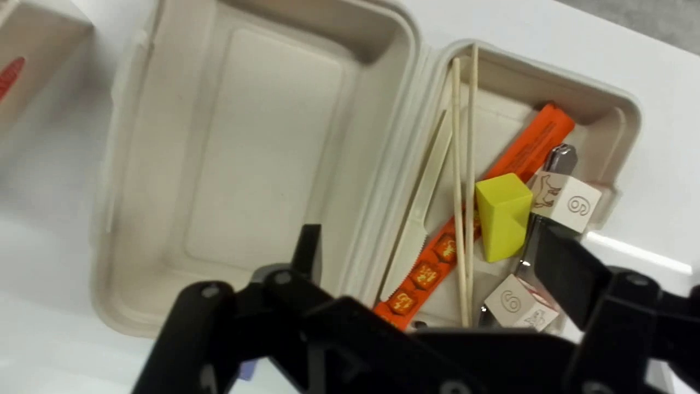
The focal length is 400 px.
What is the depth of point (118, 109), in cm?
22.3
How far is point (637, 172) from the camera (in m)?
0.295
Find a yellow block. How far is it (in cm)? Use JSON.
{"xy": [504, 195], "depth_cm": 26.6}
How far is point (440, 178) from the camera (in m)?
0.288
